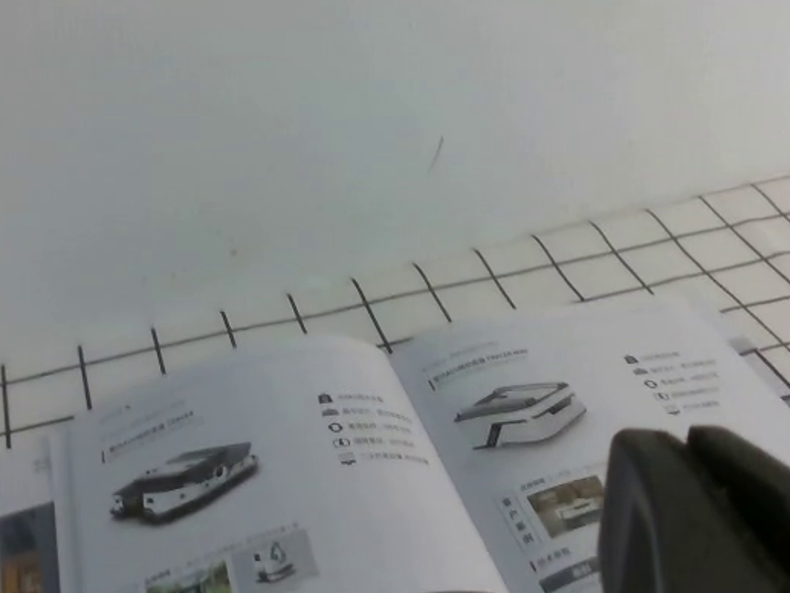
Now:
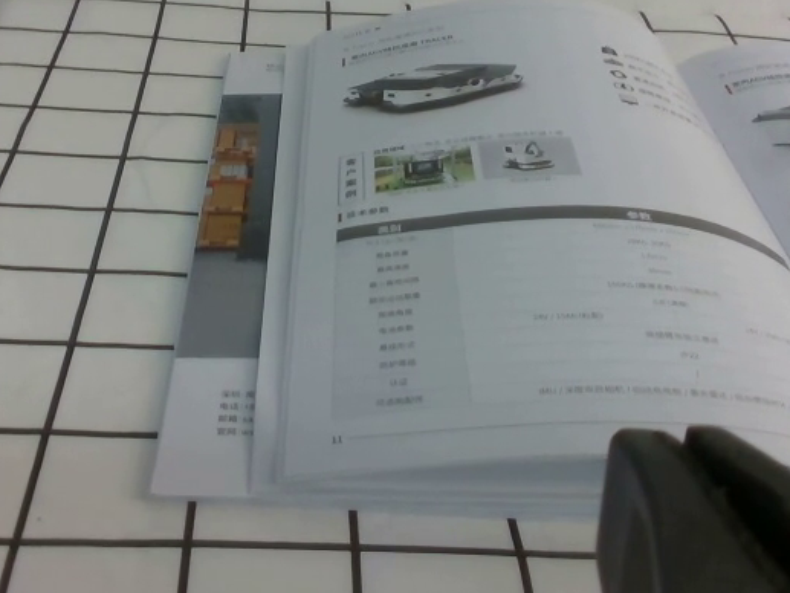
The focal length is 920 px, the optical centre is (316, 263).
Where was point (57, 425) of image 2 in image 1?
out of view
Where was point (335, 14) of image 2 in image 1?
[89, 365]
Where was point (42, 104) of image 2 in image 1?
out of view
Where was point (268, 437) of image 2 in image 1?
out of view
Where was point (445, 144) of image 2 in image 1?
[204, 561]
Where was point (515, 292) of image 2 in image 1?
out of view
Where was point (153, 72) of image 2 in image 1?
out of view
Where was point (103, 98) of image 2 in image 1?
out of view
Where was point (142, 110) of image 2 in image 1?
out of view
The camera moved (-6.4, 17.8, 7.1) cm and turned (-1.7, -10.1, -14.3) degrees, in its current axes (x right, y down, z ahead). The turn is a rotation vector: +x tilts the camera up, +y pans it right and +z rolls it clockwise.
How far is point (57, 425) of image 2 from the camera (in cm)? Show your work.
In image 1: out of view, so can't triangulate
Estimated depth ≈ 31.2 cm
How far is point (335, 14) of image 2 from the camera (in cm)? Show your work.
In image 1: (89, 365)
Lens distortion: small
Without the rotation = (89, 365) rotated by (1.7, 10.1, 14.3) degrees = (240, 298)
Parallax in y = 298 - 14 = 284 px
Pixels from centre = 298 - 263 = 35 px
Depth = (focal length · move down - pixels from centre · move ahead) / parallax = (920 · 17.8 - 35 · 7.1) / 284 = (16376 - 248.5) / 284 = 16127.5 / 284 = 56.8 cm
